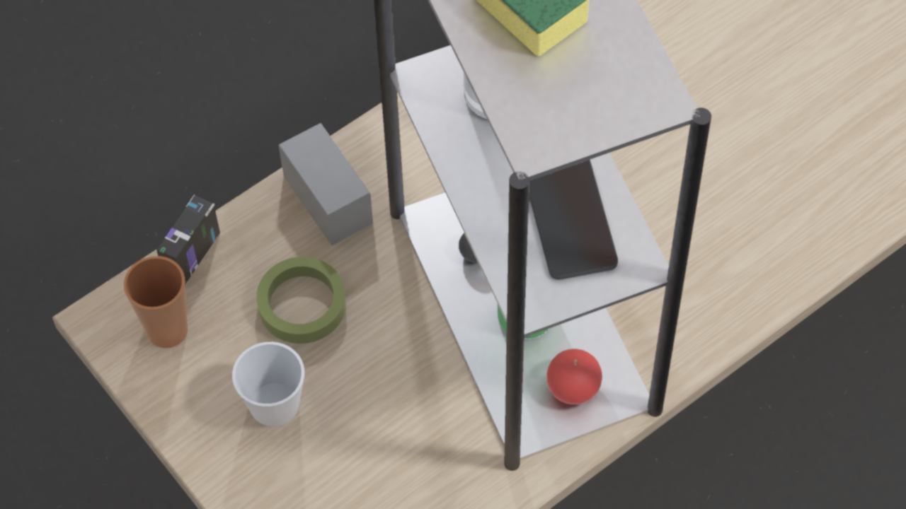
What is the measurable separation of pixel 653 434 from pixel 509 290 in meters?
1.10

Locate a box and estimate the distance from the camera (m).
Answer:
[191,235], 2.436 m

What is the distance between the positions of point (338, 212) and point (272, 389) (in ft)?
0.72

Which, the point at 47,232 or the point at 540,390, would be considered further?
the point at 47,232

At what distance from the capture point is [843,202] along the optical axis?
2.53m

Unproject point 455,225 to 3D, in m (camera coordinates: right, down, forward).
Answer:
(0.003, -0.035, 2.508)

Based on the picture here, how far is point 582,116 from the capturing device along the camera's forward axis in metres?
1.88

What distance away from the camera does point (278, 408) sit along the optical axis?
7.644ft

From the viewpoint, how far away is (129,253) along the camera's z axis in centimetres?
321.8

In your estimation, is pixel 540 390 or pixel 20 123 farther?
pixel 20 123

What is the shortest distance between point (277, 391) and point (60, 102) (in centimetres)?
111.3

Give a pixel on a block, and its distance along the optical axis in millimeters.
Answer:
(326, 184), 2465 millimeters

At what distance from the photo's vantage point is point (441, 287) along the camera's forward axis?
8.093ft

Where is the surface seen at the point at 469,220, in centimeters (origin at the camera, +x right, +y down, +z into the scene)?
(1.7, -3.4, 216.7)

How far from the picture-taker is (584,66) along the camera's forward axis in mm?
1902

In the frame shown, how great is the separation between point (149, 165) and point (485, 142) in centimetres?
119.5

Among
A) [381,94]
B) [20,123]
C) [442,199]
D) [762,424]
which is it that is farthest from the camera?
[20,123]

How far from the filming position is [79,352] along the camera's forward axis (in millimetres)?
2443

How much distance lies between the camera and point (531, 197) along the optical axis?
2171mm
